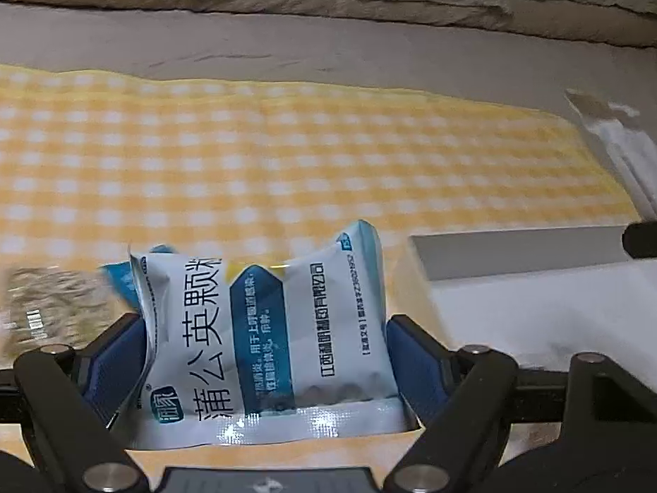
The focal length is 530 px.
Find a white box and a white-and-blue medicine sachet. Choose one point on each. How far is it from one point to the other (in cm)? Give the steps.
White box: at (585, 308), depth ≈ 40.8 cm
White-and-blue medicine sachet: at (267, 335), depth ≈ 13.0 cm
Gap in the image plane ≈ 29.7 cm
Depth gap = 40.8 − 13.0 = 27.8 cm
Distance = √(gap in the image plane² + depth gap²) = √(29.7² + 27.8²) = 40.7 cm
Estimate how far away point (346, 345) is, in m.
0.128
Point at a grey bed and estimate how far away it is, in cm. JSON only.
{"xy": [267, 39], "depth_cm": 77.9}
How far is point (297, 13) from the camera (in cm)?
90.0
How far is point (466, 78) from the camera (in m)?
0.775
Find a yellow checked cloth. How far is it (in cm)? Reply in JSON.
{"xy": [55, 166], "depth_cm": 46.1}
